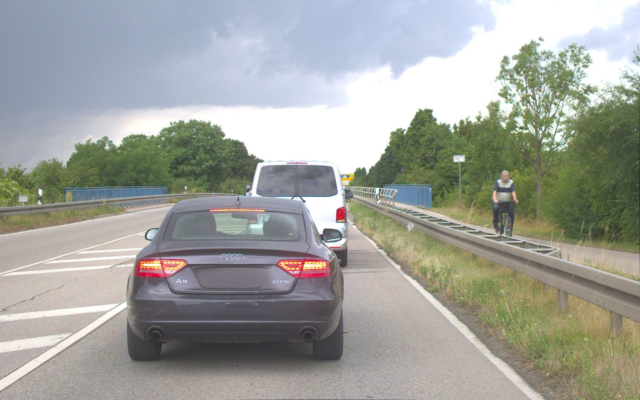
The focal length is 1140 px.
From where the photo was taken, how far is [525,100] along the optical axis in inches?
1547

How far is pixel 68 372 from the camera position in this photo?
9191mm

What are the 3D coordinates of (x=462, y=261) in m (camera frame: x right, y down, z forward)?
(2.38, 1.06, 18.79)

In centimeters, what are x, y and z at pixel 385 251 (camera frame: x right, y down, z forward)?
(154, 125, 2604)

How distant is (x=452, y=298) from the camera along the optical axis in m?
15.0

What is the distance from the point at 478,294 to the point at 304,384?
550 centimetres

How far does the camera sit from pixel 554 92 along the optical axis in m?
38.9

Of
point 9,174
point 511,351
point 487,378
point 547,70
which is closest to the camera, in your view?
point 487,378

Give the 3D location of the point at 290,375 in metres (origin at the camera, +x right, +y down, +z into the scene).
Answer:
(-0.22, 1.44, 9.18)

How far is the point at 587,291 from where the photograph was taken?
34.0 ft

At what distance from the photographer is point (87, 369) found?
30.7 feet

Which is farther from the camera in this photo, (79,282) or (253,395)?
(79,282)

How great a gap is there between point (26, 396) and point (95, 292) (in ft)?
24.9

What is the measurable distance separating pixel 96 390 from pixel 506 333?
14.2 ft

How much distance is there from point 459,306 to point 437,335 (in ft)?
8.70

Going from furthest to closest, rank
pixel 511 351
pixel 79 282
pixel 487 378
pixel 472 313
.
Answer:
pixel 79 282, pixel 472 313, pixel 511 351, pixel 487 378

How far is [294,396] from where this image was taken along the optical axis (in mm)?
8494

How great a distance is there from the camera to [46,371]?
9.23 meters

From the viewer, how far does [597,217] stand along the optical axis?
101 ft

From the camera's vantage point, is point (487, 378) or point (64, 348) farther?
point (64, 348)

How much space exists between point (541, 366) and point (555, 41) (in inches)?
1248

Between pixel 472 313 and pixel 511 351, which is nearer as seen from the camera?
pixel 511 351

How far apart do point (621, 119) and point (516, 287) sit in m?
13.9
